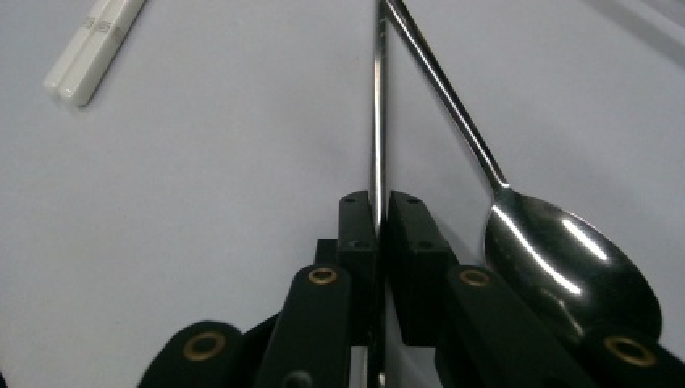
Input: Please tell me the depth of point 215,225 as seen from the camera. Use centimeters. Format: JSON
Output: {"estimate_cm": 11.1}
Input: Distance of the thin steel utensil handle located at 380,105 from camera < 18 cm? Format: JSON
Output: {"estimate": true}
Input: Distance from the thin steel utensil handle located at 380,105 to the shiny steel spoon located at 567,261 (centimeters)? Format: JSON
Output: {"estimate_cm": 7.3}
